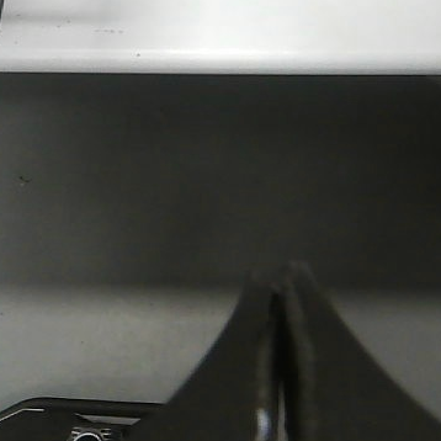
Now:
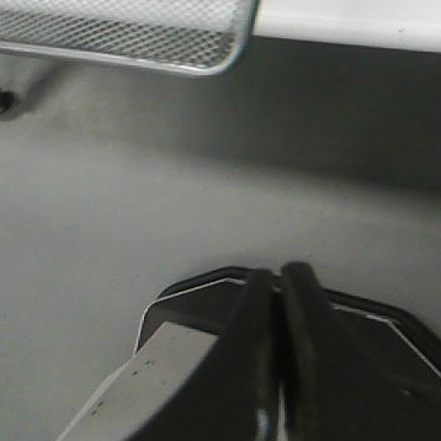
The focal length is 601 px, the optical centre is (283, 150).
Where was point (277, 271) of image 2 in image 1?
[82, 395]
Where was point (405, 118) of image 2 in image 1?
[201, 222]
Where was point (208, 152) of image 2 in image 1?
[3, 280]
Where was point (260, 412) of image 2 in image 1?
on the gripper
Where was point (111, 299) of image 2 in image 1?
out of view
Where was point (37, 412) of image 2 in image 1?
out of view
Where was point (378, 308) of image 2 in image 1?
hidden
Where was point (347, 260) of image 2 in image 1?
[156, 368]
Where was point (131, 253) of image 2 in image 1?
out of view
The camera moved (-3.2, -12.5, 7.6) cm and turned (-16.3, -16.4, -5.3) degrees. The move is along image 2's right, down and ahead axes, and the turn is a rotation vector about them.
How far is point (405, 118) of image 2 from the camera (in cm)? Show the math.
In image 1: (201, 222)
Lens distortion: small
Without the rotation = (201, 222) rotated by (16.3, 16.4, 5.3) degrees = (377, 49)
Disparity in y = 49 − 118 = -69 px
Pixels from centre = 49 − 150 = -101 px
Depth = (focal length × move down − pixels from centre × move ahead) ÷ disparity = (601 × (-12.5) − (-101) × 7.6) ÷ (-69) = (-7512.5 − (-767.6)) ÷ (-69) = -6744.9 ÷ (-69) = 97.8 cm
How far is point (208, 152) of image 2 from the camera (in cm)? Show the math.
In image 1: (3, 280)
Lens distortion: small
Without the rotation = (3, 280) rotated by (16.3, 16.4, 5.3) degrees = (193, 86)
Disparity in y = 86 − 152 = -66 px
Pixels from centre = 86 − 150 = -64 px
Depth = (focal length × move down − pixels from centre × move ahead) ÷ disparity = (601 × (-12.5) − (-64) × 7.6) ÷ (-66) = (-7512.5 − (-486.4)) ÷ (-66) = -7026.1 ÷ (-66) = 106.5 cm
